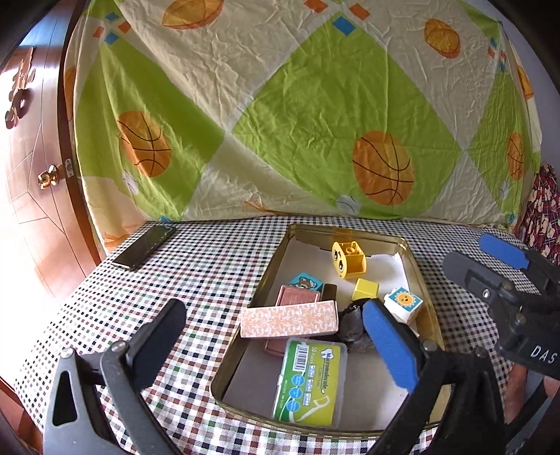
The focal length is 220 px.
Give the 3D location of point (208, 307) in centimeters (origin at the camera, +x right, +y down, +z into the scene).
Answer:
(-8.7, 8.9, 26.3)

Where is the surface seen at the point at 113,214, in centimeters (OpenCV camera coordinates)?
(-44.0, -6.8, 46.6)

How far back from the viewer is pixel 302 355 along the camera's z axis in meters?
0.15

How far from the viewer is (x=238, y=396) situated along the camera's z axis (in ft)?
0.49

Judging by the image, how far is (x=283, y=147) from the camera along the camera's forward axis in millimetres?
385

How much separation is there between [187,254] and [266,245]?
0.483 feet

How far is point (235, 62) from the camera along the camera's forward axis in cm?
29.0

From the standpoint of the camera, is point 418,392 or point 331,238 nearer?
point 418,392

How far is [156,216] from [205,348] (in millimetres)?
383

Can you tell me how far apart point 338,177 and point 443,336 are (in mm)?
341

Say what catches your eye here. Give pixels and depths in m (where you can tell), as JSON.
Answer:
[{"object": "green floss-pick case", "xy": [310, 380], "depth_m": 0.136}, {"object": "sun-printed block", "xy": [403, 303], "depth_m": 0.204}, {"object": "checked worktop", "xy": [196, 277], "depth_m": 0.317}, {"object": "teal bear brick", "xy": [303, 282]}, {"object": "black phone", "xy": [145, 247], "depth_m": 0.382}, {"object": "patterned pink box", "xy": [289, 319], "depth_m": 0.161}]

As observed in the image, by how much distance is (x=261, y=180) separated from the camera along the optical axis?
1.433 feet

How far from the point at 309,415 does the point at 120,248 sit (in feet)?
1.58

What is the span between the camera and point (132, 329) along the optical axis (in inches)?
8.59

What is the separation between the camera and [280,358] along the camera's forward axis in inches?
7.46

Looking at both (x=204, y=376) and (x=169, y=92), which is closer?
(x=204, y=376)

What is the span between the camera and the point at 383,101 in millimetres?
312

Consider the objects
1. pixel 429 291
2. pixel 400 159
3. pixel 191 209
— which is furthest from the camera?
pixel 191 209
